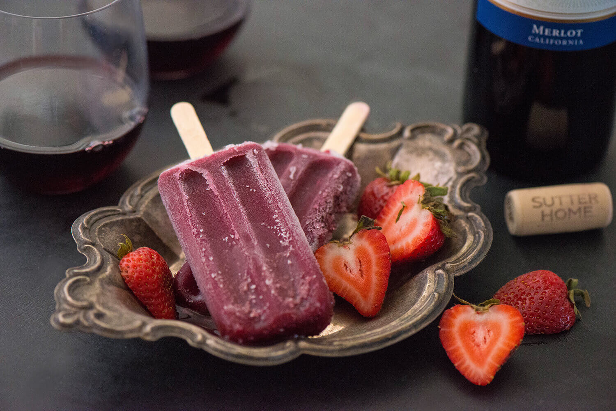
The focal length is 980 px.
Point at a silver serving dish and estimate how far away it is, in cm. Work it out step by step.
Location: (346, 329)
Edges: (56, 304), (479, 212)
Span in pixels = sqrt((479 - 56)**2 + (304 - 212)**2) = 433 px
Real span ~ 16.7 cm
Depth = focal length * real span / span in pixels = 980 * 16.7 / 433 = 37.8 cm
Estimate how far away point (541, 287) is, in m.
0.381
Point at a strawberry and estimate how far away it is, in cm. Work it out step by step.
Location: (358, 267)
Edges: (360, 219), (364, 316)
Span in pixels = sqrt((364 - 360)**2 + (316 - 219)**2) = 97 px
Real span ~ 3.7 cm
Depth = focal length * real span / span in pixels = 980 * 3.7 / 97 = 37.4 cm
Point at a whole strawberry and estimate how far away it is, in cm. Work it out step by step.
Location: (543, 301)
Edges: (499, 290), (589, 306)
Span in pixels = sqrt((589 - 499)**2 + (306 - 290)**2) = 91 px
Real span ~ 3.6 cm
Depth = focal length * real span / span in pixels = 980 * 3.6 / 91 = 38.8 cm
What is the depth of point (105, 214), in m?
0.390
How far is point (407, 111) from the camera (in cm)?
51.7
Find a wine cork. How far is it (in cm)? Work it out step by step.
Location: (557, 208)
Edges: (504, 213), (612, 203)
Span in pixels = sqrt((612 - 504)**2 + (213 - 203)**2) = 108 px
Real span ~ 4.7 cm
Depth = focal length * real span / span in pixels = 980 * 4.7 / 108 = 42.6 cm
